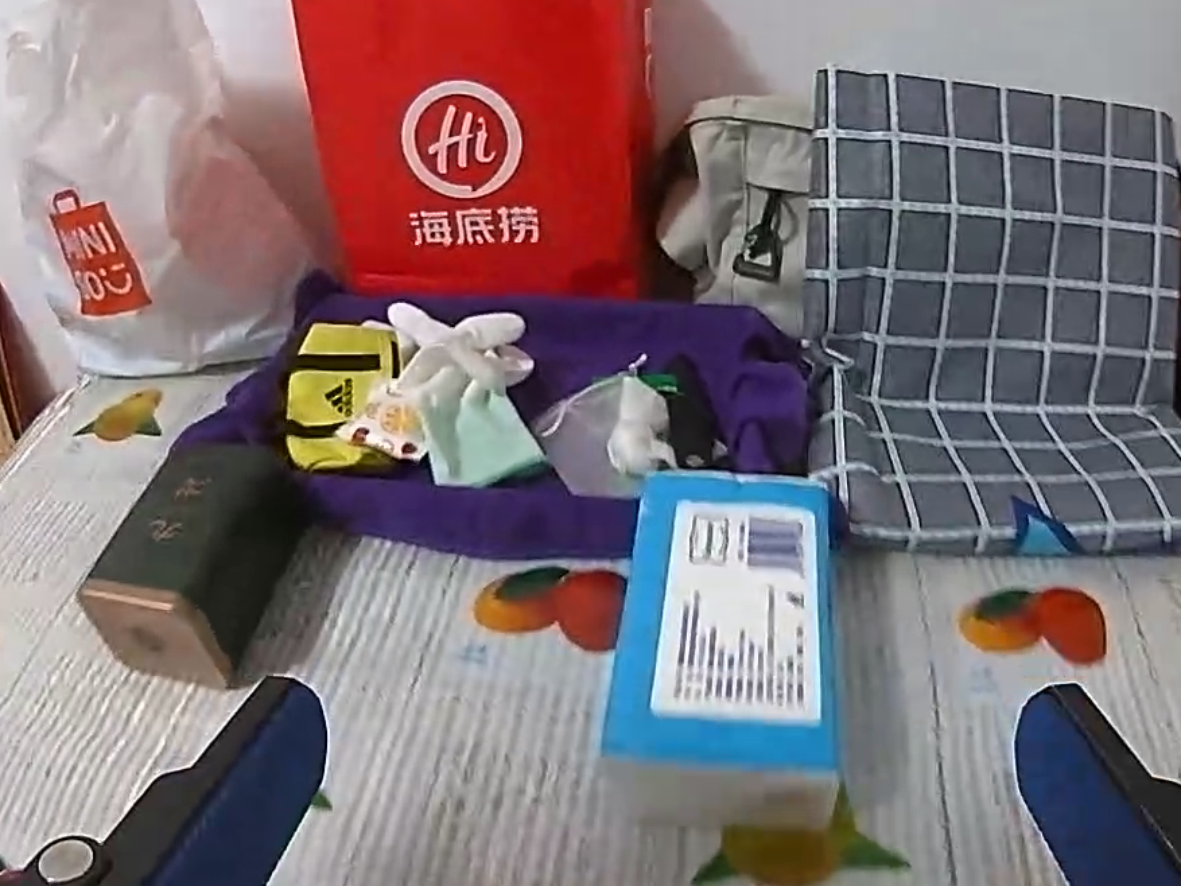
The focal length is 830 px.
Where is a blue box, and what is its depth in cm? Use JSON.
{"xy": [719, 715], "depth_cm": 29.8}
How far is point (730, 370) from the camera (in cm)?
52.8
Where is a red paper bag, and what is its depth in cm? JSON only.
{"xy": [480, 96], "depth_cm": 50.0}
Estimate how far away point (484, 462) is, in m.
0.468
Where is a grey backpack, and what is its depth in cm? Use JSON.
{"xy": [734, 224], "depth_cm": 56.6}
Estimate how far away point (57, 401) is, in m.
0.563
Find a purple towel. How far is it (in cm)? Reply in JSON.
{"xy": [749, 364], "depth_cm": 50.3}
